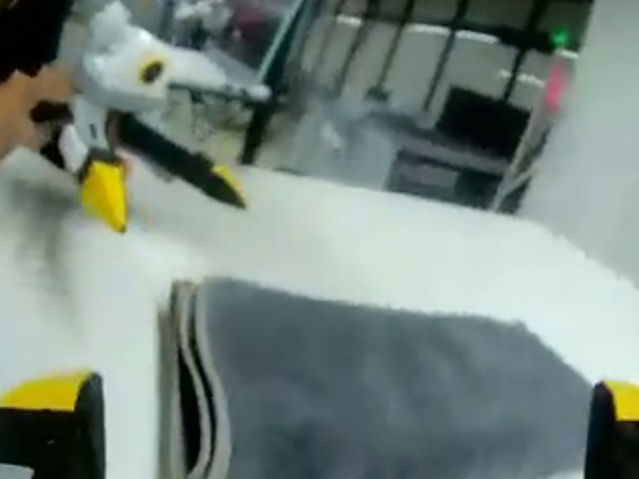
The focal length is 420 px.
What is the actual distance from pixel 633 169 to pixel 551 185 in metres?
0.652

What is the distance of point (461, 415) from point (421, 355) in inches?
2.59

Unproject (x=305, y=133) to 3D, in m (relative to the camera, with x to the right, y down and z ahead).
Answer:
(-0.098, -0.732, 2.875)

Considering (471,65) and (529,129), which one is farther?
(471,65)

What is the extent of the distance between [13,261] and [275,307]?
214mm

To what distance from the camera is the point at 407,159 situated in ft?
7.670

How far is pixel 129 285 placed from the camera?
0.312 meters

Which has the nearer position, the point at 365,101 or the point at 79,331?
the point at 79,331

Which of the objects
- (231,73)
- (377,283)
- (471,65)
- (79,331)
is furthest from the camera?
(471,65)

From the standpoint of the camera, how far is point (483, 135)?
326.4cm

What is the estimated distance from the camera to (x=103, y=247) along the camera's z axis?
34.2 cm

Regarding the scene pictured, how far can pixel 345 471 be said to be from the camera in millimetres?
197

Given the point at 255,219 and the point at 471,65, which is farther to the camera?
the point at 471,65

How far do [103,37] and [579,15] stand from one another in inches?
149.93

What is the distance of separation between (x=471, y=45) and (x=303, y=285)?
422.9 cm

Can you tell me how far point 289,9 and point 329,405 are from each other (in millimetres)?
531

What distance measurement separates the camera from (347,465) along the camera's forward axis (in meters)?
0.200

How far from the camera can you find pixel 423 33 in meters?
4.344

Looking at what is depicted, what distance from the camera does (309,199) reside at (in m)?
0.656

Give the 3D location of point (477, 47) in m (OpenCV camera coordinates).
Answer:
(1.590, -1.898, 3.724)

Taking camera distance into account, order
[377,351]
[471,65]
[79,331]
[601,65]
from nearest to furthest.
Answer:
[79,331] → [377,351] → [601,65] → [471,65]

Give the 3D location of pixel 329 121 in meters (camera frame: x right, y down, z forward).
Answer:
(0.063, -0.749, 2.627)

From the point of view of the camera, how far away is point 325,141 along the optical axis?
8.691ft
